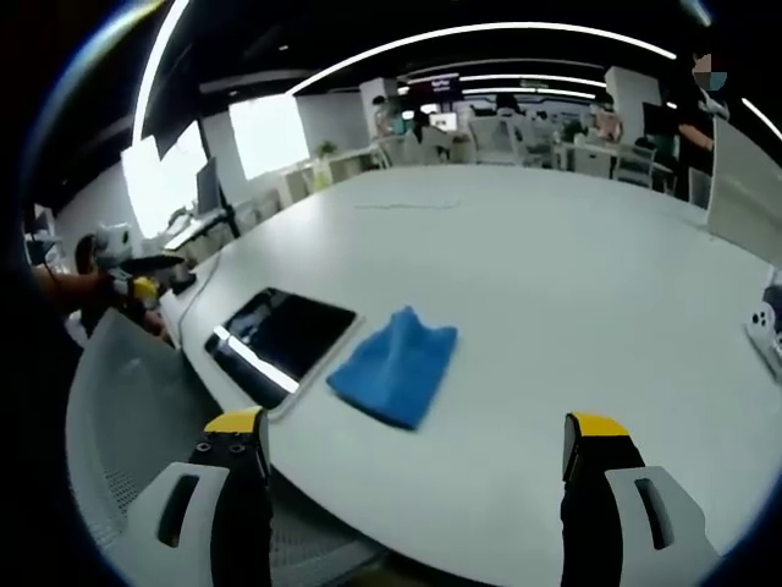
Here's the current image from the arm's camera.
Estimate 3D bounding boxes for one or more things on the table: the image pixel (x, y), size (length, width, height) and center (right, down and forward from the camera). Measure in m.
1. blue cloth: [394, 376], [0.108, 0.089, 0.017], [0.006, 0.064, 0.228] m

